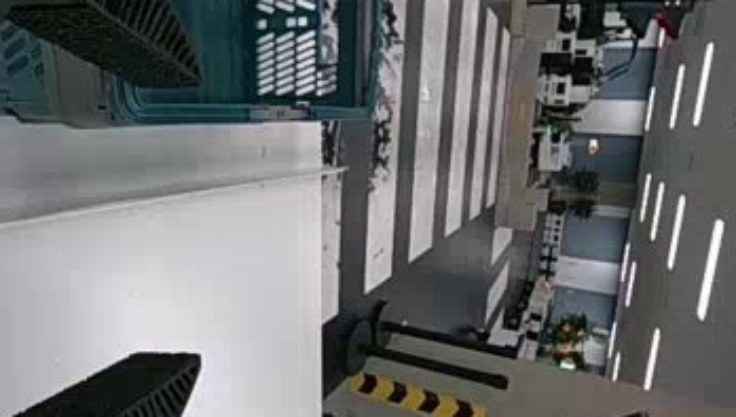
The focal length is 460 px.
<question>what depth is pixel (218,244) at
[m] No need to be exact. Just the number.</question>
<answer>0.53</answer>
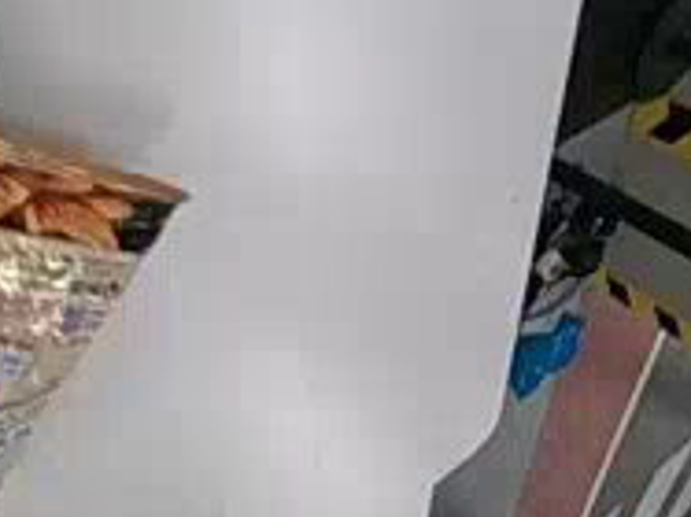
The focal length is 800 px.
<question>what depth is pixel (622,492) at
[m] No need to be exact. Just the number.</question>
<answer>5.47</answer>
